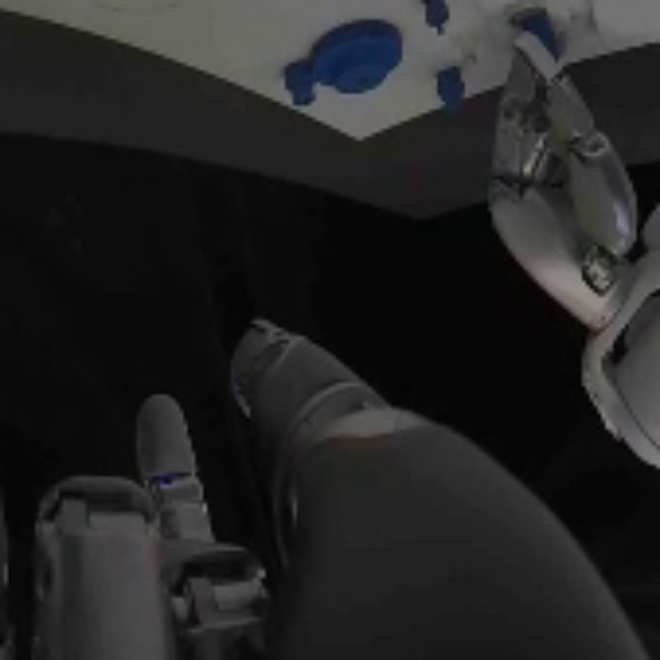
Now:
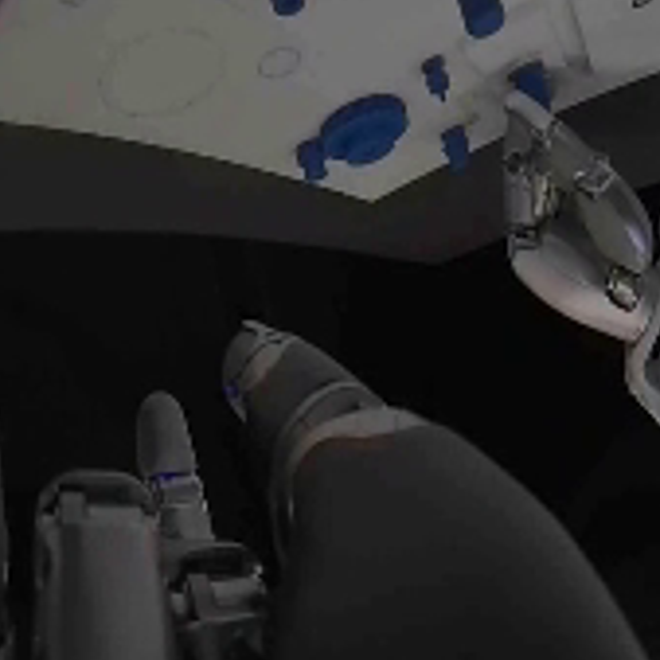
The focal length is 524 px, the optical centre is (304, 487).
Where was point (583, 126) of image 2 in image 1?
[583, 87]
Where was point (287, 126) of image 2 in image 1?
[276, 43]
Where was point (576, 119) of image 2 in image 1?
[576, 76]
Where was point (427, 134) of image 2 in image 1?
[421, 72]
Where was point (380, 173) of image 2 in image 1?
[370, 108]
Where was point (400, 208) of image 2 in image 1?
[387, 152]
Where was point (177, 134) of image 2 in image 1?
[160, 37]
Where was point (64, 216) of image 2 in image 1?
[38, 118]
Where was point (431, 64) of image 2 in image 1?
out of view
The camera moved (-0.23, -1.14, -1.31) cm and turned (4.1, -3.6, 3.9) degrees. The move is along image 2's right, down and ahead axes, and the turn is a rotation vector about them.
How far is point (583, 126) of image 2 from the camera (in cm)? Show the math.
In image 1: (583, 87)
Lens distortion: too large to triangulate
Estimated depth ≈ 40.6 cm
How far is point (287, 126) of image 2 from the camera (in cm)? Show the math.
In image 1: (276, 43)
Lens distortion: too large to triangulate
Estimated depth ≈ 30.7 cm
